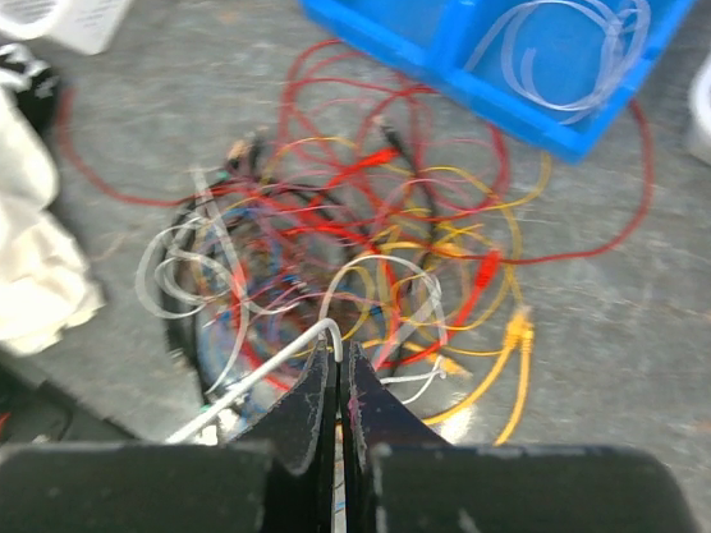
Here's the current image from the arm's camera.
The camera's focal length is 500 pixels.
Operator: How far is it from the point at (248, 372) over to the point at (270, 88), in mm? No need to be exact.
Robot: Around 298 millimeters.
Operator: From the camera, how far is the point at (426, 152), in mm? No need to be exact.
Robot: The depth is 505 millimeters.
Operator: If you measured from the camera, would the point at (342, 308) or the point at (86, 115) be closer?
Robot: It's the point at (342, 308).
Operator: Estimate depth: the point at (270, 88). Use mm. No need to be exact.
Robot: It's roughly 534 millimeters from the lens.
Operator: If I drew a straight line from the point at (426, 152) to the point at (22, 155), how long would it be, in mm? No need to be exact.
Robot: That's roughly 429 millimeters.
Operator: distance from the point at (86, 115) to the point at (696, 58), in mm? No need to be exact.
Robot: It comes to 634 millimeters.
